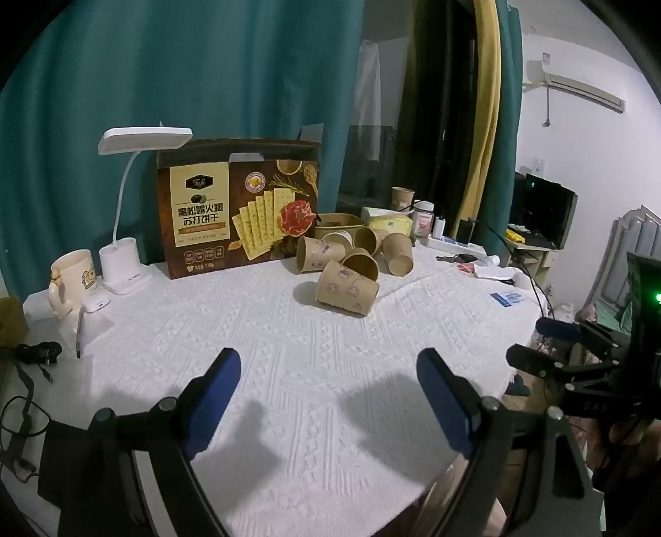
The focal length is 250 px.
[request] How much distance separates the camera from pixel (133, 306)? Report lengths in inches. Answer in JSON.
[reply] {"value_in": 13.2}
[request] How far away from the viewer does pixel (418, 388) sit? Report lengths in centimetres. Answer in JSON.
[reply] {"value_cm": 27.2}
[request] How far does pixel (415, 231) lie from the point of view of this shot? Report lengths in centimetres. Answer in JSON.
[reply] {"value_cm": 75.5}
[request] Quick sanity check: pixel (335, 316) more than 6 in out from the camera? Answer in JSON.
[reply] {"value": true}
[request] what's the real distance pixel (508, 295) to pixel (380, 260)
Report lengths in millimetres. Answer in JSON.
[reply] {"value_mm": 328}
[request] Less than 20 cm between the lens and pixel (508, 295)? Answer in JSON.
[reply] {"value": false}
